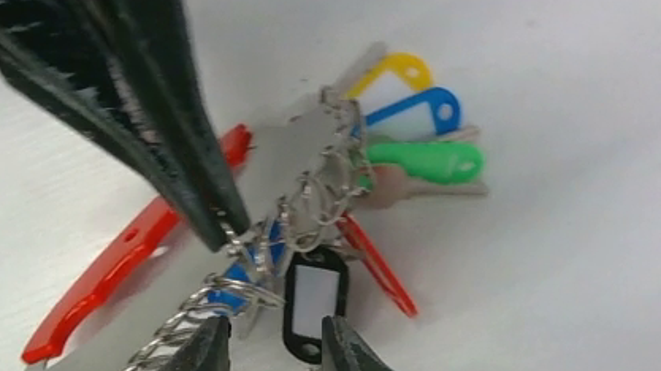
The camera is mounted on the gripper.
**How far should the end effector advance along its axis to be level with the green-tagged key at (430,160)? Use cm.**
8.9

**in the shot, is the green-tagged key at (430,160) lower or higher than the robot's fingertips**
higher

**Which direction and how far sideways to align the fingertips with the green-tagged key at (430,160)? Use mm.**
56 to the right

